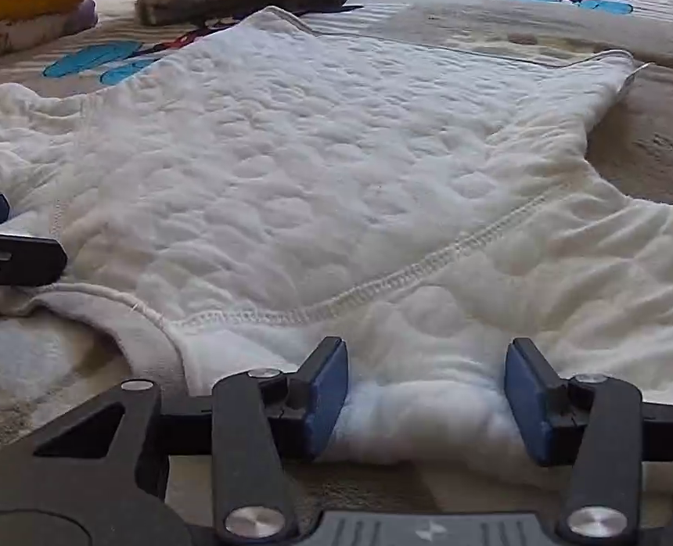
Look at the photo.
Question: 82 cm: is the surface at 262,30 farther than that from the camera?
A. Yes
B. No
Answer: B

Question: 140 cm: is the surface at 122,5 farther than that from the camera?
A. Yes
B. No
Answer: B

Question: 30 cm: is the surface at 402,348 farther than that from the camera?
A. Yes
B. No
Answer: B

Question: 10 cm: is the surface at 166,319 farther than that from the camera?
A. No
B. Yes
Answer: B

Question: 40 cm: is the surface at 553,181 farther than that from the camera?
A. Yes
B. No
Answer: B

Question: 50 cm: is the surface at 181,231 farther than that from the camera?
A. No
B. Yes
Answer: A

